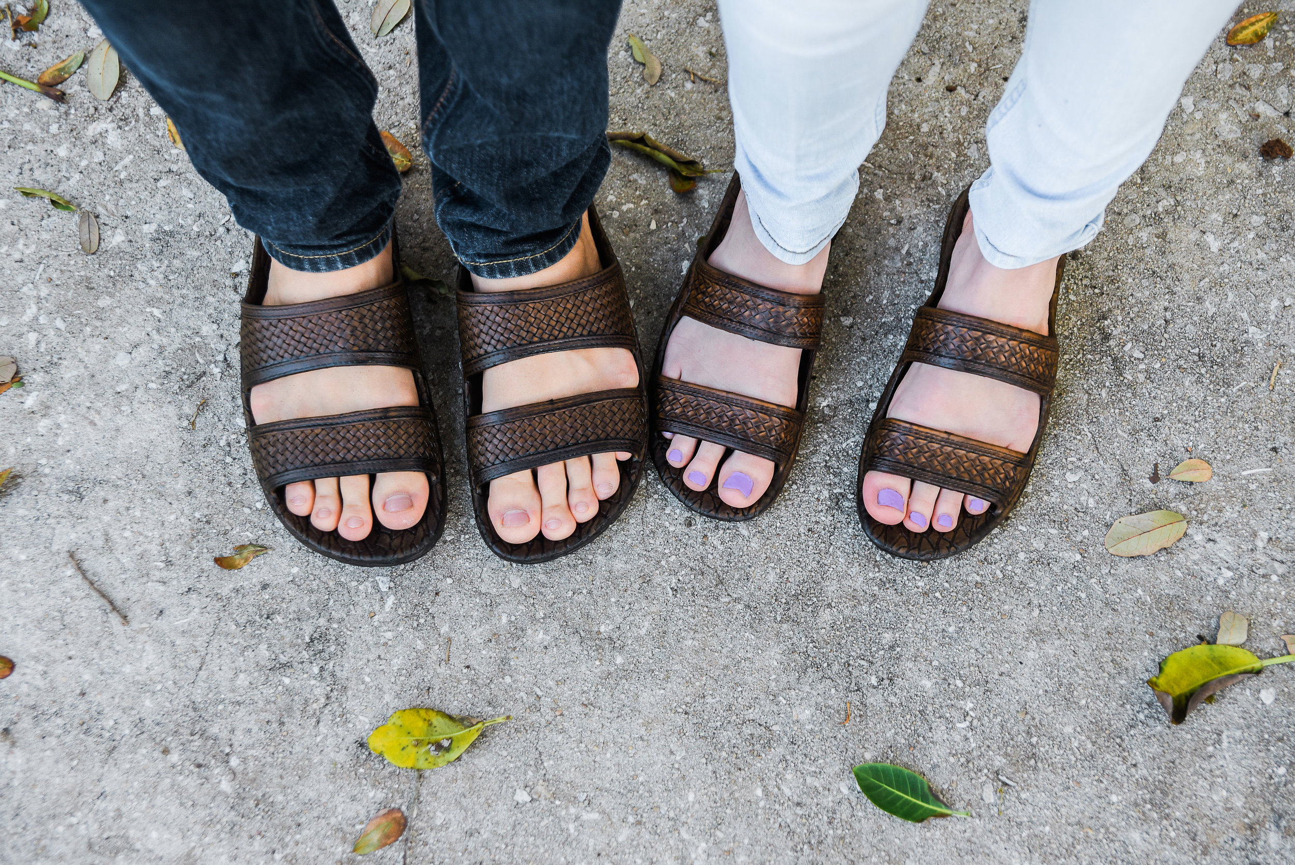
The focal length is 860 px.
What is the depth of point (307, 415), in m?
0.499
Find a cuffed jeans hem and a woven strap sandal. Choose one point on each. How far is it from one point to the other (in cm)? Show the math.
Cuffed jeans hem: pixel (519, 260), depth ≈ 46.3 cm
Woven strap sandal: pixel (948, 447), depth ≈ 50.7 cm
Offset in the image plane ≈ 26.6 cm
Depth offset = 50.7 - 46.3 = 4.4 cm
Straight-line distance = sqrt(offset in the image plane^2 + depth offset^2) = sqrt(26.6^2 + 4.4^2) = 27.0 cm
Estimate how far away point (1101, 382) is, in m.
0.564
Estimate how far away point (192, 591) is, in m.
0.537
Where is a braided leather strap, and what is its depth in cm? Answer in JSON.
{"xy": [345, 445], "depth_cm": 49.4}
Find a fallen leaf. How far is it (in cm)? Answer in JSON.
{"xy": [426, 737], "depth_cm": 51.9}
